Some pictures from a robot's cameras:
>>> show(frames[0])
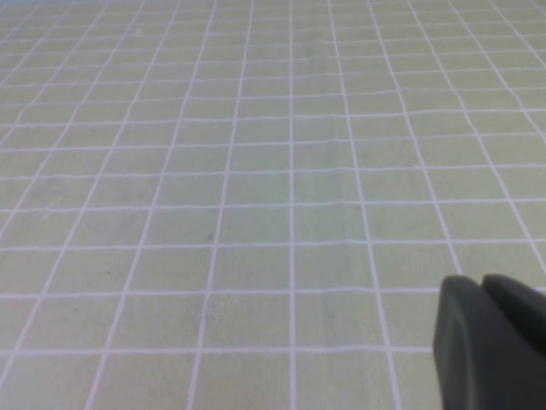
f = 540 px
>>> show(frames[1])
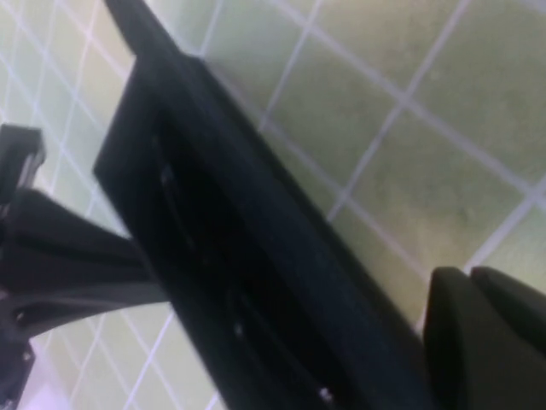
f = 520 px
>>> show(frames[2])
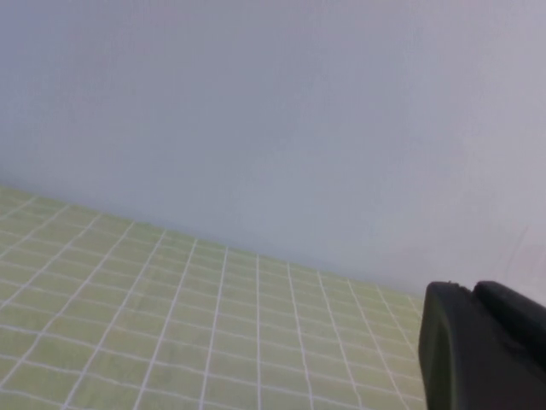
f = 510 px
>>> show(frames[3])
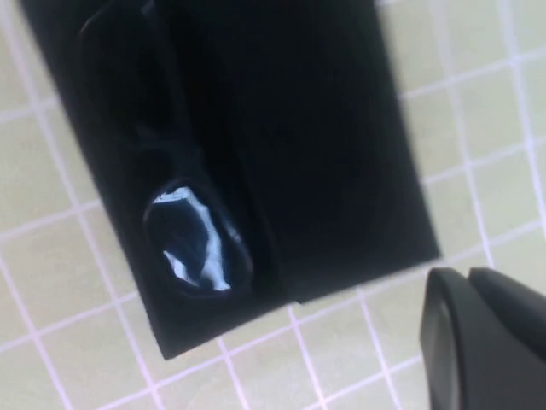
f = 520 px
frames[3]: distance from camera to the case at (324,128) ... 9 inches
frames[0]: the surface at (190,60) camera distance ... 22 inches
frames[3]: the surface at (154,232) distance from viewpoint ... 9 inches
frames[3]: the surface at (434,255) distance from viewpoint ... 9 inches
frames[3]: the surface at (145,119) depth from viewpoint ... 8 inches
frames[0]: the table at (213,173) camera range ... 16 inches
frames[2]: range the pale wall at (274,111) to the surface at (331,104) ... 3 inches
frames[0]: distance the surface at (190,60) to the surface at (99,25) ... 6 inches
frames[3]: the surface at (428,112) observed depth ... 11 inches
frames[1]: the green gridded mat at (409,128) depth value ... 7 inches
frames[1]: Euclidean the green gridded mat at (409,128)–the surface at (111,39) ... 8 inches
